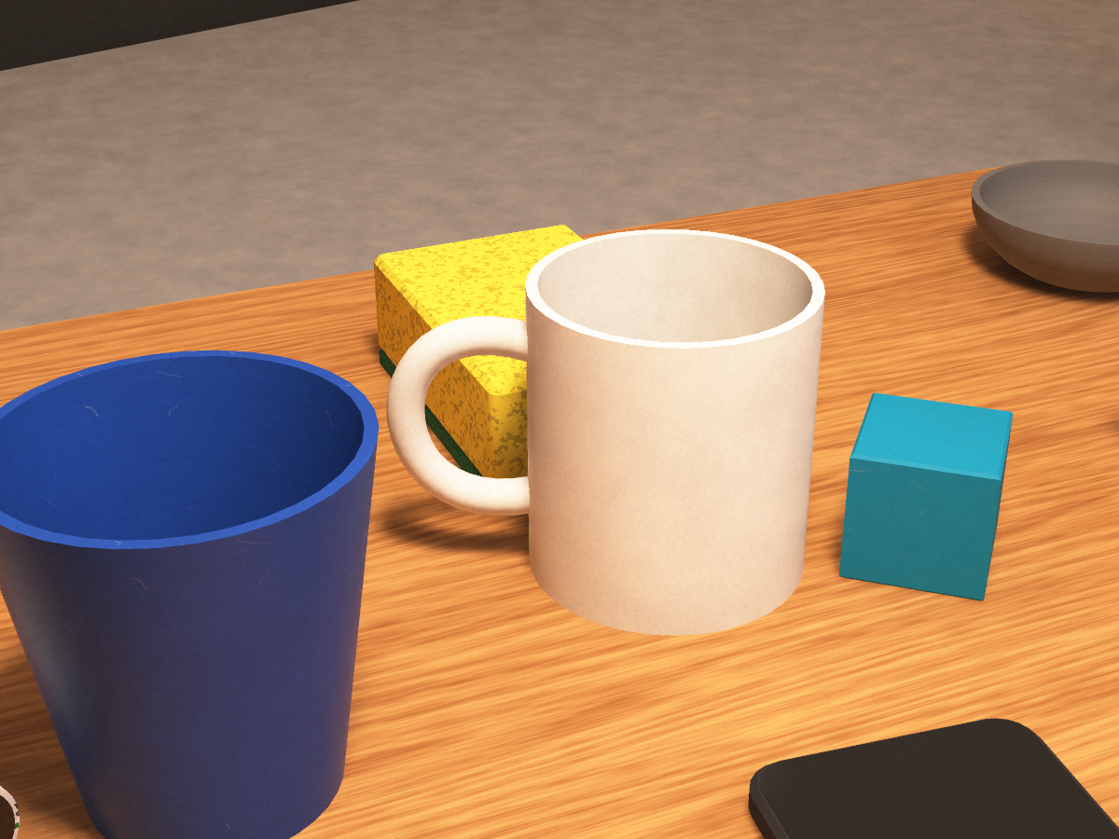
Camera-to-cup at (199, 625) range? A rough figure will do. roughly 12 inches
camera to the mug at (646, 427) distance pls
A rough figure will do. roughly 15 inches
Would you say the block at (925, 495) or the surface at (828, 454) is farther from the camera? the surface at (828, 454)
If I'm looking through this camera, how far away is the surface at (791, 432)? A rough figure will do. roughly 16 inches
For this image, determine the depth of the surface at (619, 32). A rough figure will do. roughly 128 inches
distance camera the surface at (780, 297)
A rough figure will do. roughly 17 inches
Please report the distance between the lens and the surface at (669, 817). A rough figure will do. roughly 14 inches
